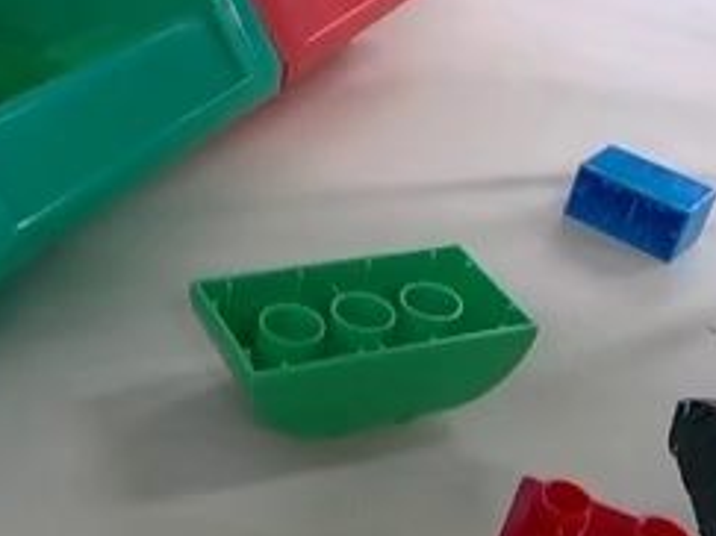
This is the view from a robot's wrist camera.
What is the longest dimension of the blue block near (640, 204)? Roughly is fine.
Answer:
around 3 cm
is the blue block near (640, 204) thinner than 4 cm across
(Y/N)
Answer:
Y
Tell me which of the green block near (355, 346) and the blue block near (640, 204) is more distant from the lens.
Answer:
The more distant is the blue block.
